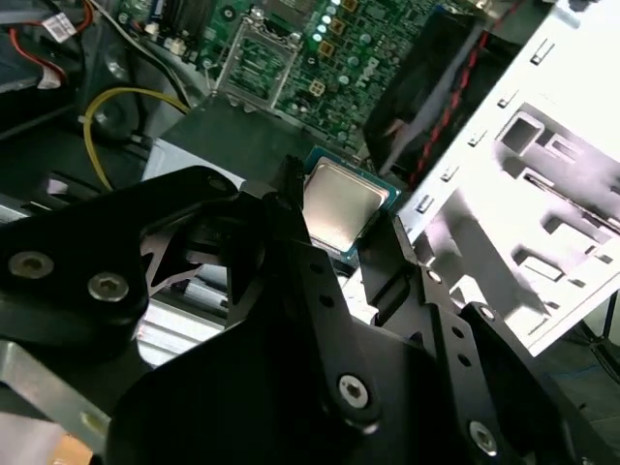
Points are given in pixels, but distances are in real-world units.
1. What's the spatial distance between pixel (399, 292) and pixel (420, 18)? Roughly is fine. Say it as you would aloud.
two hundred sixty-three millimetres
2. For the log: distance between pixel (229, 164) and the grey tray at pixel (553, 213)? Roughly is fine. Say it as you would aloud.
three hundred forty-nine millimetres
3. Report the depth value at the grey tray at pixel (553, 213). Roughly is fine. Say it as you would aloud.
three hundred ninety-nine millimetres
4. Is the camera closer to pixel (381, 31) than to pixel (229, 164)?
no
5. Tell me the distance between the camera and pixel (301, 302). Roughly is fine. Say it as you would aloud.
seventy-eight millimetres
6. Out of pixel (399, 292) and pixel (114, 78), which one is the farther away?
pixel (114, 78)
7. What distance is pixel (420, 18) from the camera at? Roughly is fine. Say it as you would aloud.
three hundred one millimetres
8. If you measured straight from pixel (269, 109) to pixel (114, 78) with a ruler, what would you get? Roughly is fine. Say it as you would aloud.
one hundred forty-two millimetres
